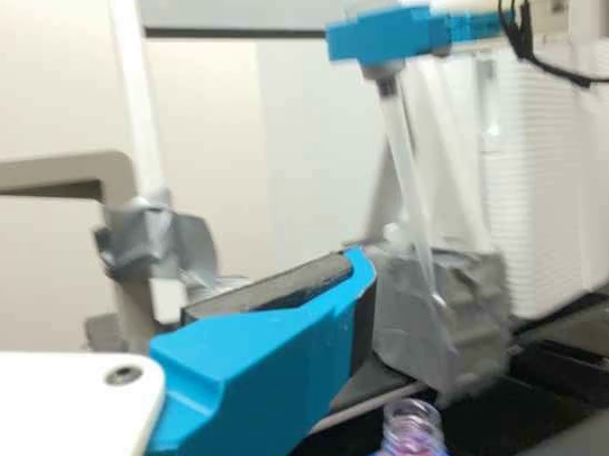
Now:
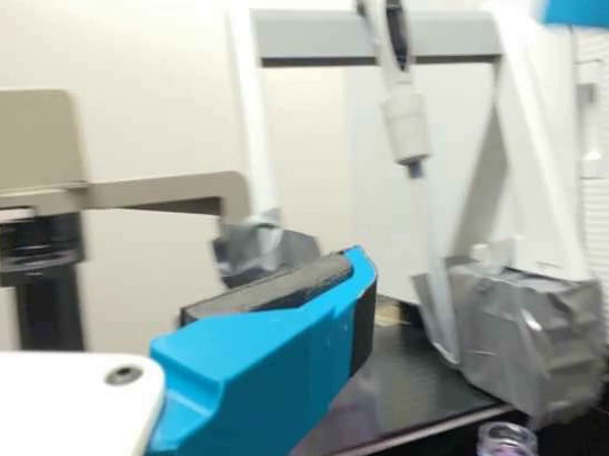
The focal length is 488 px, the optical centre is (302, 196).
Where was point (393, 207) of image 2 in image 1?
[308, 192]
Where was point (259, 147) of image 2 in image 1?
[145, 123]
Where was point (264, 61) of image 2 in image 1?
[148, 31]
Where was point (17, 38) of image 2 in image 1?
out of view
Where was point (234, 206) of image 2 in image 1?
[115, 189]
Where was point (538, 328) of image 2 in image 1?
[445, 304]
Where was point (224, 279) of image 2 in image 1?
[111, 271]
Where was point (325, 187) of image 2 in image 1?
[248, 177]
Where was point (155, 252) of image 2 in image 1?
[63, 252]
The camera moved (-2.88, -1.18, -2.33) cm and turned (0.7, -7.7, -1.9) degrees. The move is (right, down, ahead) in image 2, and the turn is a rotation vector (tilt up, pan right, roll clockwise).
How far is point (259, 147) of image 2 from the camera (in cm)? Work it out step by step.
In image 1: (145, 123)
Lens distortion: small
Without the rotation = (145, 123) rotated by (-0.7, 7.7, 1.9) degrees = (217, 127)
Shift in x = 217 − 259 = -42 px
Pixels from centre = 217 − 302 = -85 px
Depth = (focal length × move right − pixels from centre × move ahead) / shift = (488 × (-2.88) − (-85) × (-2.33)) / (-42) = (-1405.44 − 198.05) / (-42) = -1603.49 / (-42) = 38.2 cm
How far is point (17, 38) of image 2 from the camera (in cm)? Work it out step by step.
In image 1: out of view, so can't triangulate
Depth ≈ 106.8 cm
